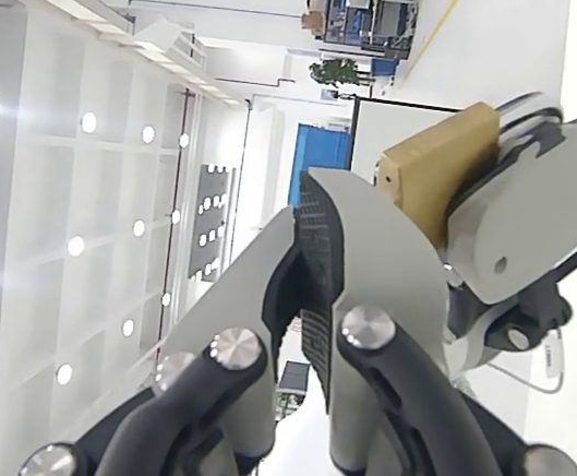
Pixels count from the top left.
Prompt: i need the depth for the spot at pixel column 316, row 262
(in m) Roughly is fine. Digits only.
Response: 0.1

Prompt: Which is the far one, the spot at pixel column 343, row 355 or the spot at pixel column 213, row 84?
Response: spot at pixel column 213, row 84

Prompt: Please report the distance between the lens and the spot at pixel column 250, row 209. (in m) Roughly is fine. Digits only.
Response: 6.1

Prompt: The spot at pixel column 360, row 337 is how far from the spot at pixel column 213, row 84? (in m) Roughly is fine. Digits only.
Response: 6.2

